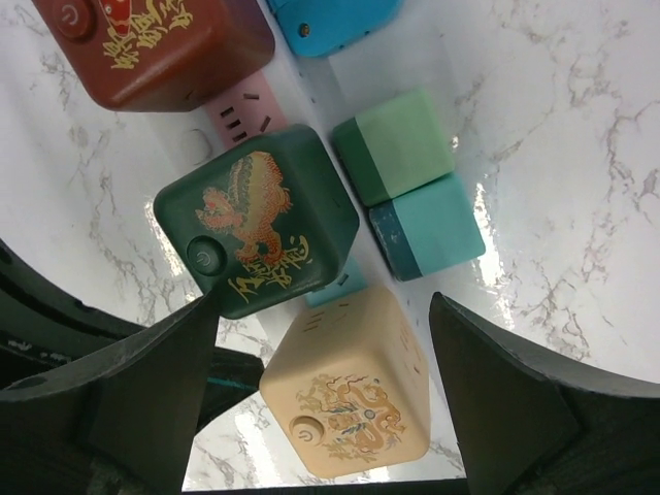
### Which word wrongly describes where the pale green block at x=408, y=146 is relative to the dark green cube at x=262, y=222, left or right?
left

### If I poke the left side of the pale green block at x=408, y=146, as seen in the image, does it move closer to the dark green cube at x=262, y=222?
no

